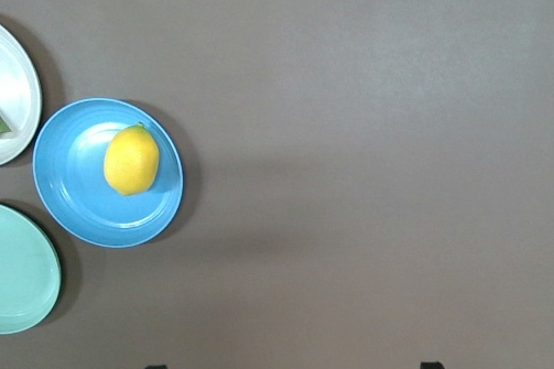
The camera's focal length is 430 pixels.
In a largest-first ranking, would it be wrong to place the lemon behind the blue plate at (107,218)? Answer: no
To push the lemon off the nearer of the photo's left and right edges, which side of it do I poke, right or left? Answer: right
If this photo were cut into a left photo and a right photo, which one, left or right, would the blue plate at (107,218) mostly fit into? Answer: left
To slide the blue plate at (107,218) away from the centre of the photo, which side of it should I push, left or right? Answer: right
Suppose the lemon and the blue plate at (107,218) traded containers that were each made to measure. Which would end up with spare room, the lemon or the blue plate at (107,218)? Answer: the lemon
